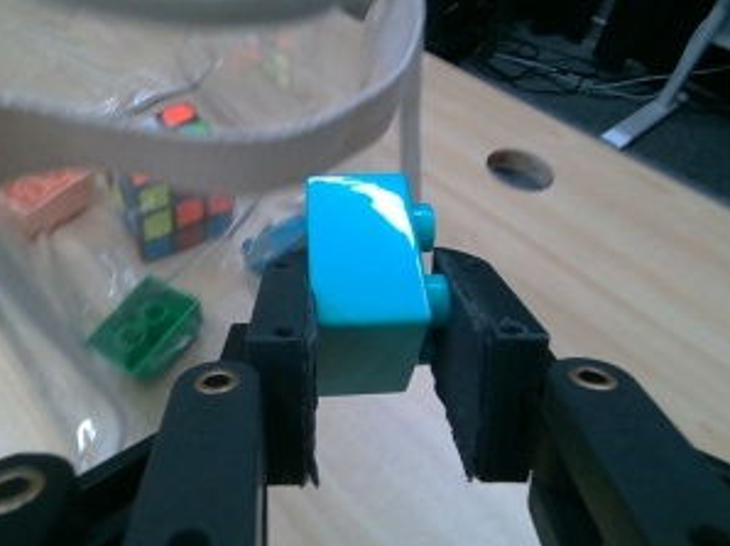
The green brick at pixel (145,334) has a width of 45 mm.
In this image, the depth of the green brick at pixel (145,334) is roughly 249 mm.
